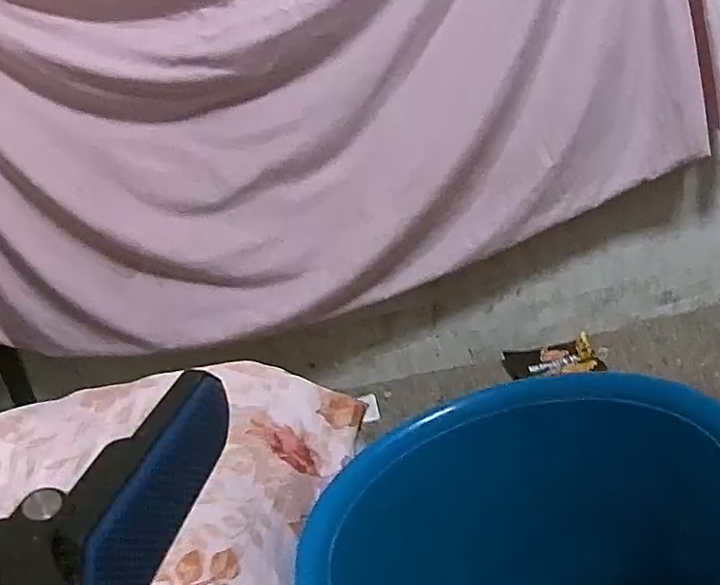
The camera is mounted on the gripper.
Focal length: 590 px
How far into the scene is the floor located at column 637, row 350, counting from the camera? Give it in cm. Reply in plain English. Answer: That's 118.6 cm.
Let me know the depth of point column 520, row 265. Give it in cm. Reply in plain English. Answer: Maybe 123.8 cm.
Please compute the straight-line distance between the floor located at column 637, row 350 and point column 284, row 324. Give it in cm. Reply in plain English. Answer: Roughly 75.2 cm.
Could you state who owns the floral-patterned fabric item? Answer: The owner cannot be determined from the photograph.
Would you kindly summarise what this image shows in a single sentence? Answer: The image shows a blue tub beside a floral-patterned fabric item, with a draped pink cloth hanging behind them, a crumpled wrapper-like item on the floor, and part of a black and blue gripper at the lower left.
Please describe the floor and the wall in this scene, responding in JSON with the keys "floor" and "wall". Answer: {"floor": "bare, greyish and rough-looking", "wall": "pale and worn, largely covered by hanging cloth"}
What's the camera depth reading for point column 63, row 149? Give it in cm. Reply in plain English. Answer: 111.5 cm or so.
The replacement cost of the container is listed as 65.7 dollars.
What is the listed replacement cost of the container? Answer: 65.7 dollars
